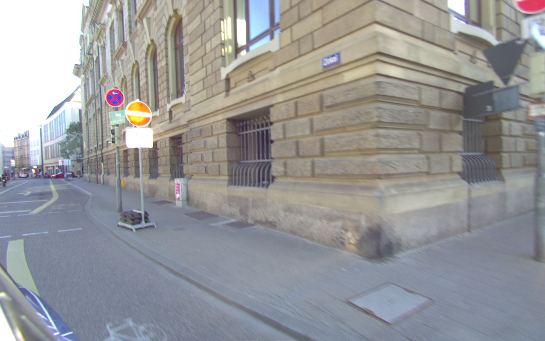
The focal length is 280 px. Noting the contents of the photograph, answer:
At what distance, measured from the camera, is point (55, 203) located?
14.1 meters

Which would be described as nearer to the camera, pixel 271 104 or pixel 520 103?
pixel 520 103

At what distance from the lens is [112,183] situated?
895 inches

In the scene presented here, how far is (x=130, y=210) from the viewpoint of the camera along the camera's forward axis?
33.8ft

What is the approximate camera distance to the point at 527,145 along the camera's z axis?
7.39 meters

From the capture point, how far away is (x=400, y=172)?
14.4ft

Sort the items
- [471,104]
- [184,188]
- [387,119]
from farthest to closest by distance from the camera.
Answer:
[184,188], [471,104], [387,119]

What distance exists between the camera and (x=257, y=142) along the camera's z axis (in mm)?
8290

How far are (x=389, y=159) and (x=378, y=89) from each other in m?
1.03

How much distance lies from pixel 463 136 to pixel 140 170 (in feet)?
50.1

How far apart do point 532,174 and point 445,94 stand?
15.3 feet

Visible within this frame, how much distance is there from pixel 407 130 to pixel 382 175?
951mm

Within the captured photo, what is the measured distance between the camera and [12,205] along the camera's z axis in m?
13.6

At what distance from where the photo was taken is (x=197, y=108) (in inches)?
372

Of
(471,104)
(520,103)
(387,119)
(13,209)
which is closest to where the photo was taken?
(387,119)

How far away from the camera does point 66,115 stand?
69.5 metres

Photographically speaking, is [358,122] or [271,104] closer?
[358,122]

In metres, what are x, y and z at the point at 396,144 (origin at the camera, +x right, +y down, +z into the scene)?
(1.95, -0.37, 4.32)

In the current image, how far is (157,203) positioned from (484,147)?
1160cm

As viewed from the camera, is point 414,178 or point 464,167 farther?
point 464,167

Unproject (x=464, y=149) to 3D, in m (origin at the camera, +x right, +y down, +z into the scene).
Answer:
(3.82, -0.38, 5.53)

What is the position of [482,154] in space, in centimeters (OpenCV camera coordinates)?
(517, -34, 682)

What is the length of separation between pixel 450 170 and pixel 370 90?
7.79 ft
